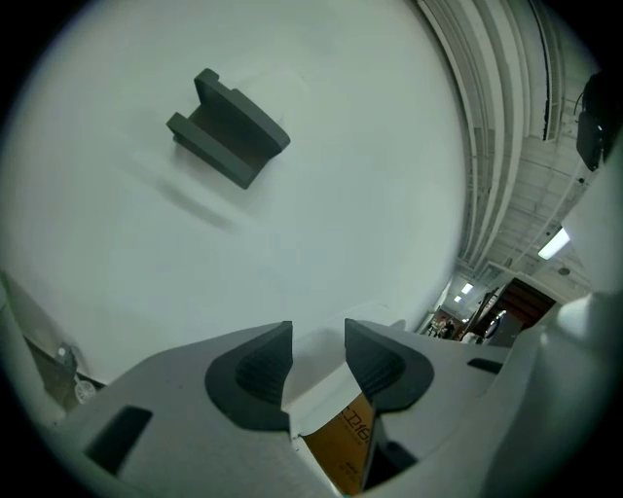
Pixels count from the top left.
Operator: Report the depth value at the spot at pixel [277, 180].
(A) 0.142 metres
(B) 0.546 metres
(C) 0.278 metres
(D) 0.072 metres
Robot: (C)
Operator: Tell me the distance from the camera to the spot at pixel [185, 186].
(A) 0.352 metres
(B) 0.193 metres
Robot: (B)
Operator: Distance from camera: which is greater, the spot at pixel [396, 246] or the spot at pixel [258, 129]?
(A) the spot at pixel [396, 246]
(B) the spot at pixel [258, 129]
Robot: (A)
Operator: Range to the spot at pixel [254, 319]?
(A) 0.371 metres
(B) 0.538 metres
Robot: (A)
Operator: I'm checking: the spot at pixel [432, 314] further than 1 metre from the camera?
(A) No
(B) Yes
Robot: (B)
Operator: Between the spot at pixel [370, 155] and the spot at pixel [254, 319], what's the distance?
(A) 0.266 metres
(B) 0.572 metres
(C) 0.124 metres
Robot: (B)
